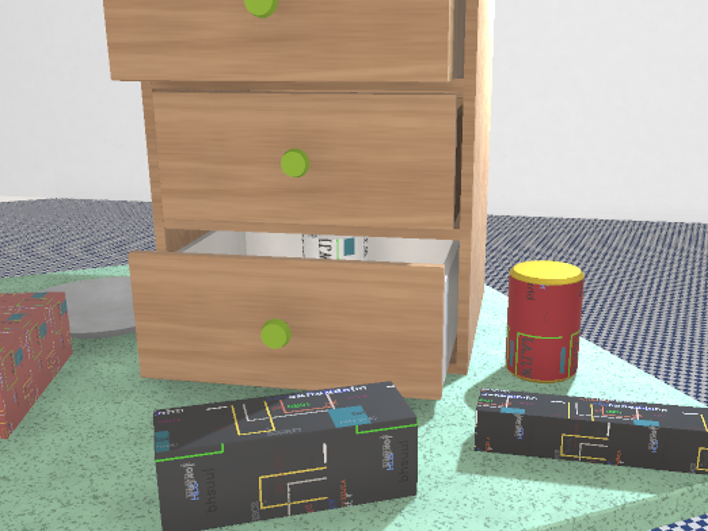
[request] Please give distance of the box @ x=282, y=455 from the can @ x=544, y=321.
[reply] 324mm
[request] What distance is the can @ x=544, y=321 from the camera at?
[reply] 768mm
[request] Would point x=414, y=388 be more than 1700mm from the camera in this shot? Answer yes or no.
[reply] No
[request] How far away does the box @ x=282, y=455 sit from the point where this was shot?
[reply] 562mm
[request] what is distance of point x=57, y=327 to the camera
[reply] 841mm
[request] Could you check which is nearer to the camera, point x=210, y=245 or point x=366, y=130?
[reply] Point x=366, y=130
